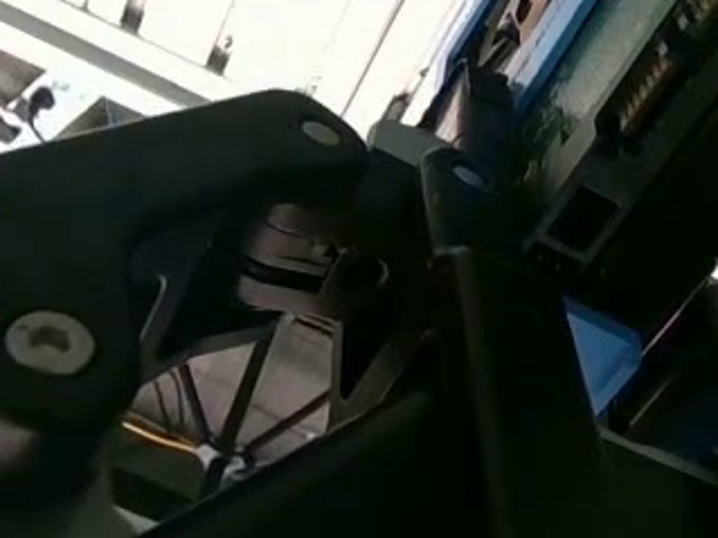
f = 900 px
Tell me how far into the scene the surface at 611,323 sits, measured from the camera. ~0.118m
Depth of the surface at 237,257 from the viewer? ~0.108m
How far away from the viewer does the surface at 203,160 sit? ~0.099m
